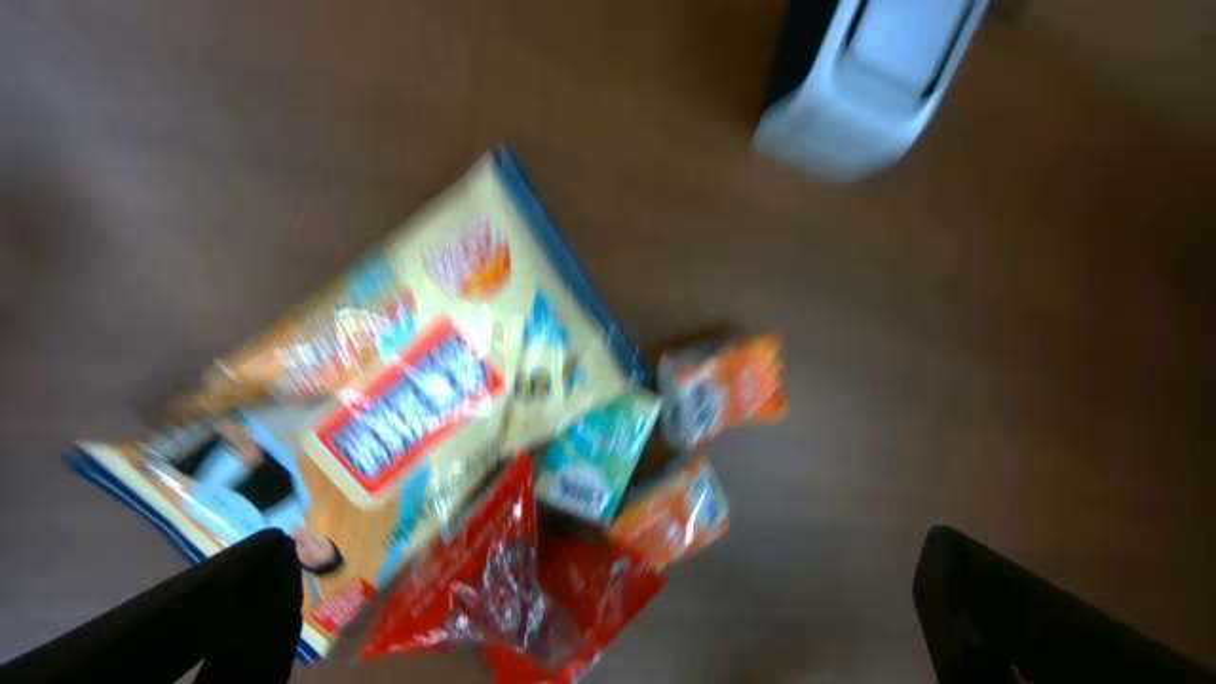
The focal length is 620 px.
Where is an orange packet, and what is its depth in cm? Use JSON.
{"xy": [673, 521], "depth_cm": 36.0}
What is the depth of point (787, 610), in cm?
43.2
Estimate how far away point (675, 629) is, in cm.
39.7
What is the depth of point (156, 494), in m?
0.25
